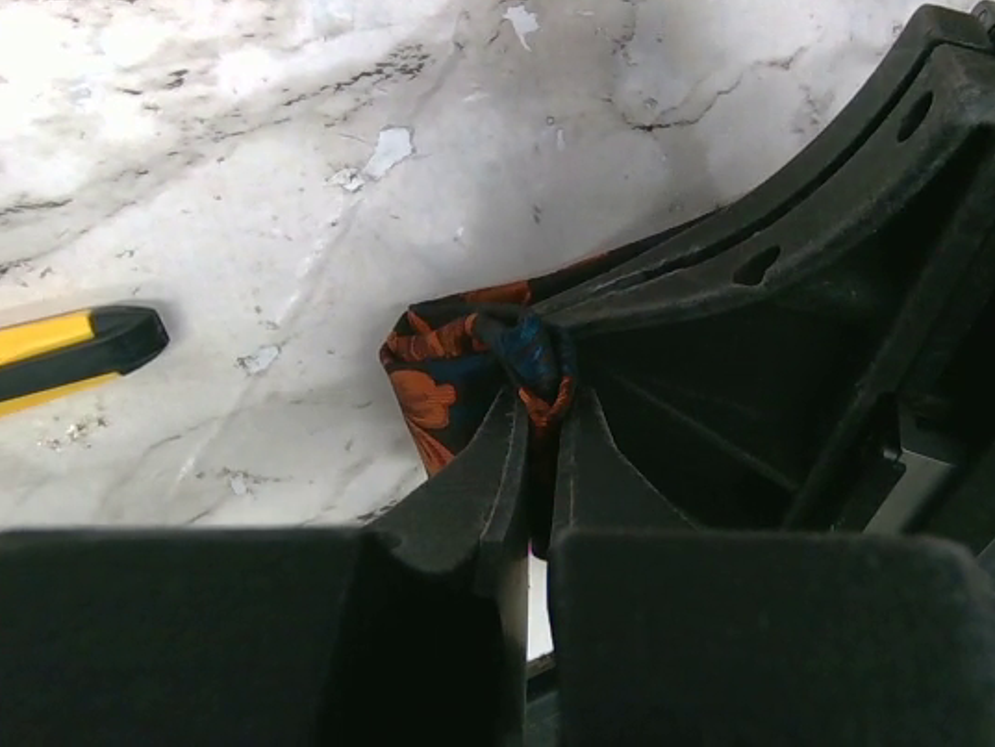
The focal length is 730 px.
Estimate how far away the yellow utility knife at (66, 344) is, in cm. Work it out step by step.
True span ≈ 1.4 cm
Opposite edges: (57, 317), (81, 387)
Span in pixels = sqrt((81 - 57)^2 + (387 - 317)^2) = 74 px
Depth = focal length * true span / span in pixels = 730 * 1.4 / 74 = 13.8 cm
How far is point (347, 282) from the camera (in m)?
0.16
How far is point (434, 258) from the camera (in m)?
0.17
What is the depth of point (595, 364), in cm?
14.7
